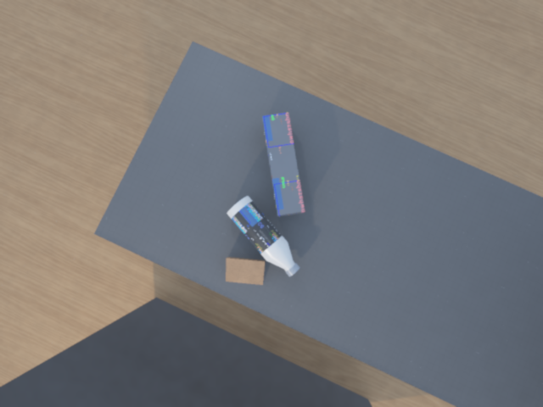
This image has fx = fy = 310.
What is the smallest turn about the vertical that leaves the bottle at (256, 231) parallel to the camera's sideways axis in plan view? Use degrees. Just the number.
50
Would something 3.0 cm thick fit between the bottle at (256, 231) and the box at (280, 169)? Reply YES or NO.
NO
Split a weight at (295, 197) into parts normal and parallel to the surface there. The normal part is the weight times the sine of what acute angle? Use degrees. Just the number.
90
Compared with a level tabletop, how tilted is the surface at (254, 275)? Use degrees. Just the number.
29
